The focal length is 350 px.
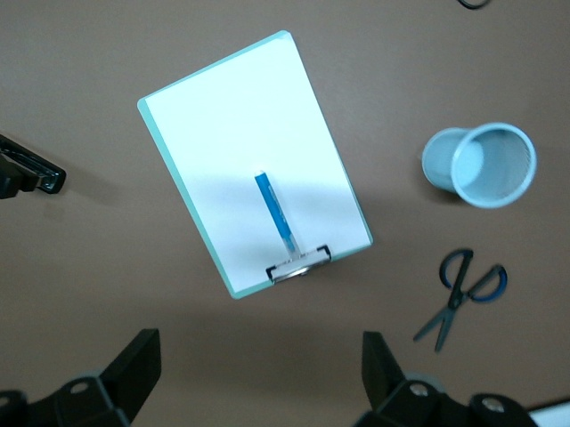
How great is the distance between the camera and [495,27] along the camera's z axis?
0.428 m

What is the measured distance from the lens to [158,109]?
46.1 centimetres

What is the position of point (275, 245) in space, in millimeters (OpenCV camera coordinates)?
(-16, 44, 492)

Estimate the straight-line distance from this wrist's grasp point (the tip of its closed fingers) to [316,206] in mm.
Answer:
328

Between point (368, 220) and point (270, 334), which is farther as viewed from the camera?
point (270, 334)

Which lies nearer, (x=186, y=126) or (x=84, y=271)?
(x=186, y=126)

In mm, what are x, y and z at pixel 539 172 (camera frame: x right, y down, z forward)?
(341, -58, 462)

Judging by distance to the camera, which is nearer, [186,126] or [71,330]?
[186,126]

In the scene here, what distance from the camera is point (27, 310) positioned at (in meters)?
0.528

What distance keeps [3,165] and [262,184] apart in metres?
0.312

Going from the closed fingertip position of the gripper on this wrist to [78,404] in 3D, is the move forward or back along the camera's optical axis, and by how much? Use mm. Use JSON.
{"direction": "back", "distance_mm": 66}

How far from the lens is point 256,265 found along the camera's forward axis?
0.498m

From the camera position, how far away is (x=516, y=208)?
1.549 ft

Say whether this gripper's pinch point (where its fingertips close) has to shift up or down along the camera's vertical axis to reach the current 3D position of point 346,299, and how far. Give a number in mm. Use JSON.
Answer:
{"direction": "down", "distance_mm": 65}

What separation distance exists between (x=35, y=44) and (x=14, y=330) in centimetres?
42.6

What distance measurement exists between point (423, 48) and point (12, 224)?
62.3cm

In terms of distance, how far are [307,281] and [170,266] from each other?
0.203m

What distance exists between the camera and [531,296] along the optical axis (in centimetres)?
49.6

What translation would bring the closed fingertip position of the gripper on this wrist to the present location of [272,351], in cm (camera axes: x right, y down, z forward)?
(-1.2, 15.1, 36.5)

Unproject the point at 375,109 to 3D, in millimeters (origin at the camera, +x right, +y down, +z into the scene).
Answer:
(116, -139, 453)

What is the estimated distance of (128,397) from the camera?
120 mm

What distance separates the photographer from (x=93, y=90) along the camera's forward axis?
45.9 centimetres

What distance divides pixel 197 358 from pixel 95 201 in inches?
11.11

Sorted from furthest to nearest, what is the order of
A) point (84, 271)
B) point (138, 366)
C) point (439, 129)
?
1. point (84, 271)
2. point (439, 129)
3. point (138, 366)

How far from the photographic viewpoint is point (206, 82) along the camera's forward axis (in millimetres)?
452

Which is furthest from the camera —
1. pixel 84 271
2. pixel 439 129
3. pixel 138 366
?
pixel 84 271

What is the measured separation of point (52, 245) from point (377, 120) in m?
0.499
